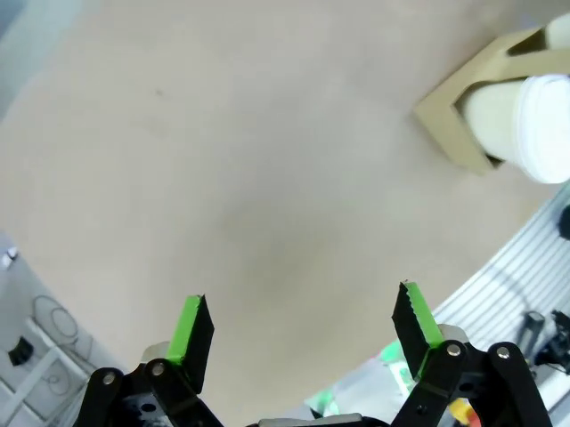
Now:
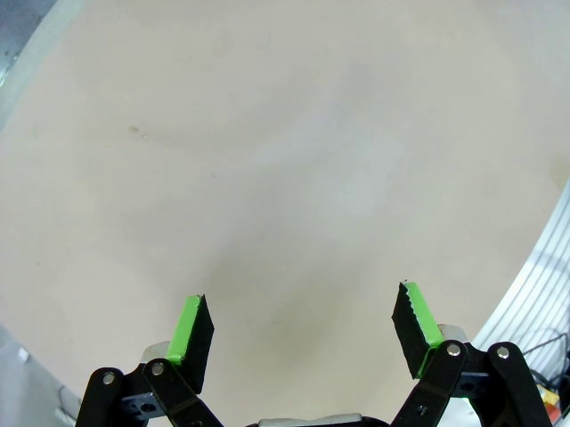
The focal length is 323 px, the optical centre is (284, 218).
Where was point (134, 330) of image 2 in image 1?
[115, 255]
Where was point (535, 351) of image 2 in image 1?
hidden
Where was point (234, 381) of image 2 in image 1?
hidden
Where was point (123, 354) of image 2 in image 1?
[101, 274]
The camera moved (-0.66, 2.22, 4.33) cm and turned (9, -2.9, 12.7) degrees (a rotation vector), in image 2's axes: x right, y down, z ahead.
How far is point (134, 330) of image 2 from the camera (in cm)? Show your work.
Match in image 1: (115, 255)
Lens distortion: too large to triangulate
Estimated depth ≈ 30.4 cm
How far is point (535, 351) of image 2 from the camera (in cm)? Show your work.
Match in image 1: hidden, so can't triangulate
Estimated depth ≈ 48.1 cm
